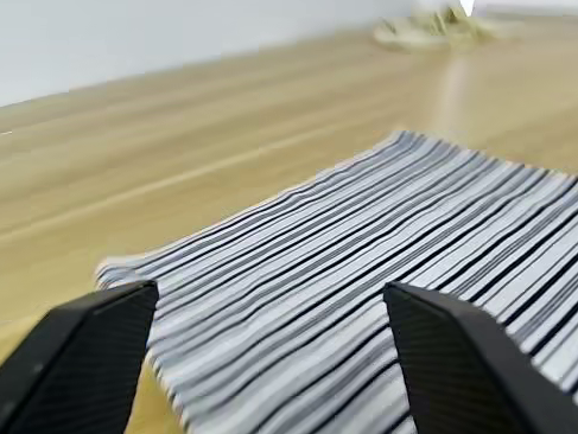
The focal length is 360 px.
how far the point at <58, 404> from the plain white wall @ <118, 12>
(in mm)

635 mm

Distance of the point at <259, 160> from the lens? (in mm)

345 mm

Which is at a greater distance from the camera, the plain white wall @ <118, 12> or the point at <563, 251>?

the plain white wall @ <118, 12>

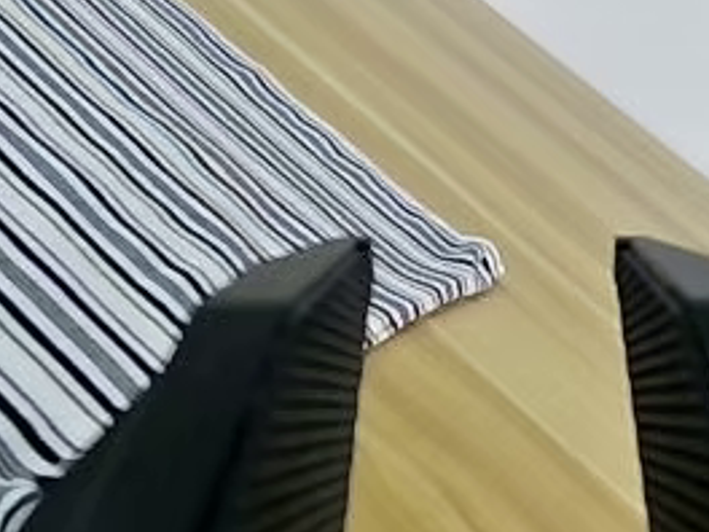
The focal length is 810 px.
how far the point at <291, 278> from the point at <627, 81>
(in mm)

641 mm

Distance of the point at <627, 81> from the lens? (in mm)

658 mm

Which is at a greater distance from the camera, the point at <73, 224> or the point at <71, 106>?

the point at <71, 106>

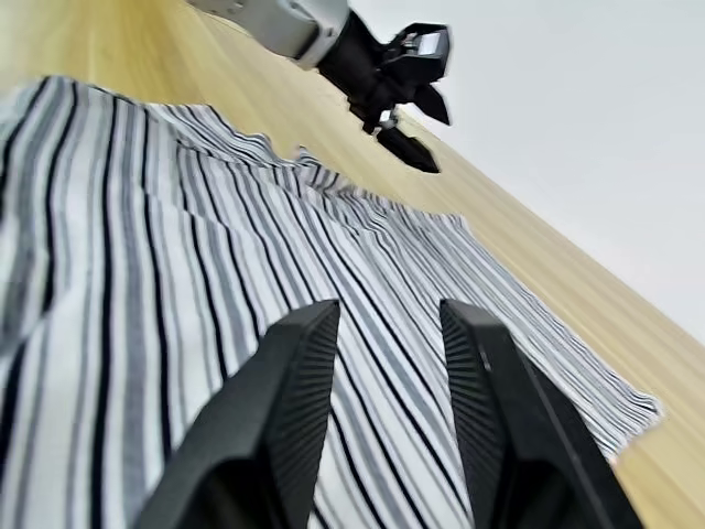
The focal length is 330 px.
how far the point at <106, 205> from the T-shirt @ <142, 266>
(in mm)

49 mm

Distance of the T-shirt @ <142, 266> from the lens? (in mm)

179 mm

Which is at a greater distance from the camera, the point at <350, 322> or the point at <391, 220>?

the point at <391, 220>

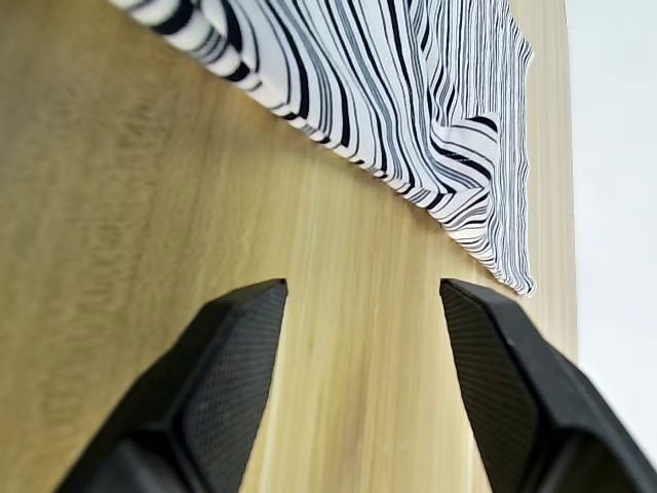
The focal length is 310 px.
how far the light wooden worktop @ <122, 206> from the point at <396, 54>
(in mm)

162 mm

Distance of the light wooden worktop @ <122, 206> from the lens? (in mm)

98 mm

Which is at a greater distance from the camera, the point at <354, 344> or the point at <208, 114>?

the point at <354, 344>

